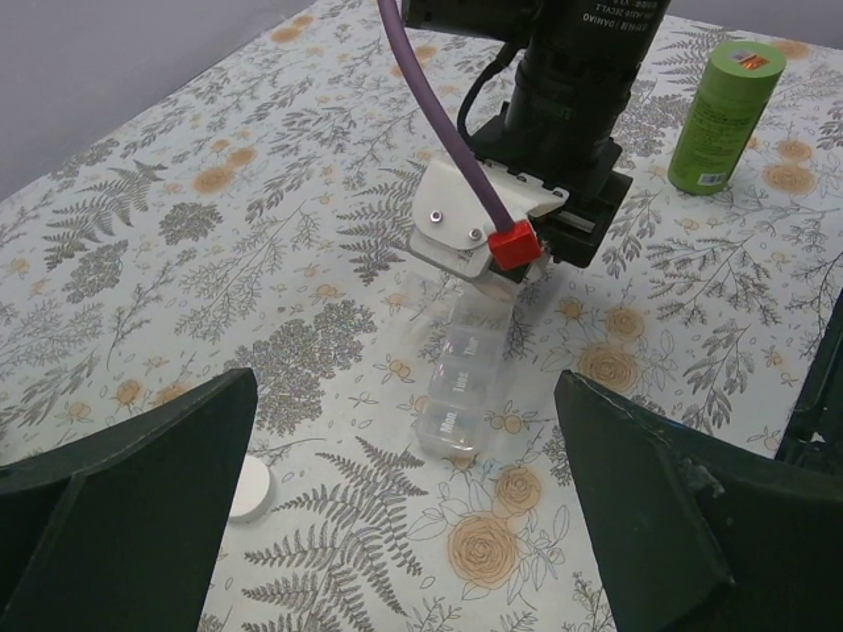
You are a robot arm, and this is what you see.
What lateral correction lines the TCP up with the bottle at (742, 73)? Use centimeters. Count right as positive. +23.1
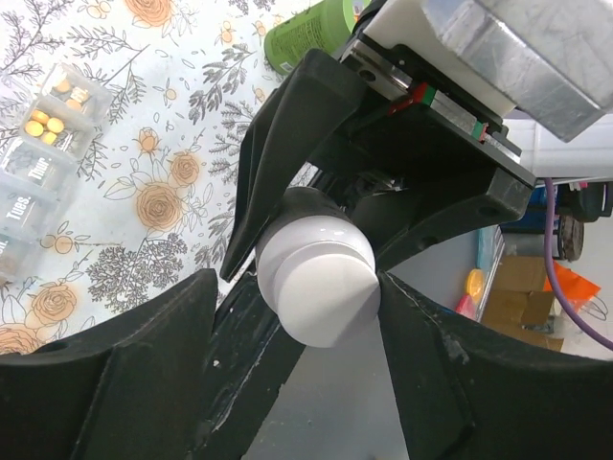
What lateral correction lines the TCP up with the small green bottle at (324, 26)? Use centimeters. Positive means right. +2.2
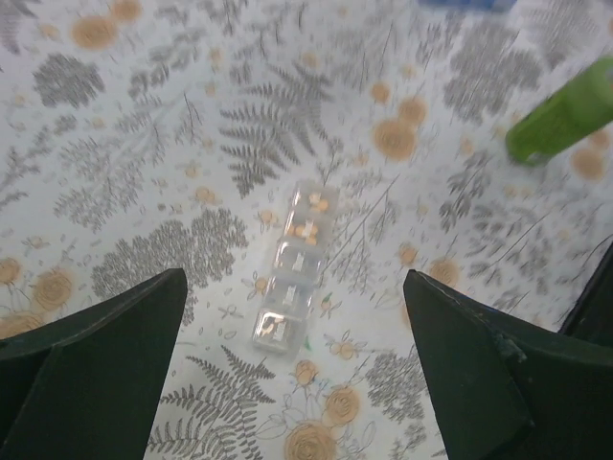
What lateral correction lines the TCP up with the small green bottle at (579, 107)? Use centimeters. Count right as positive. +23.5
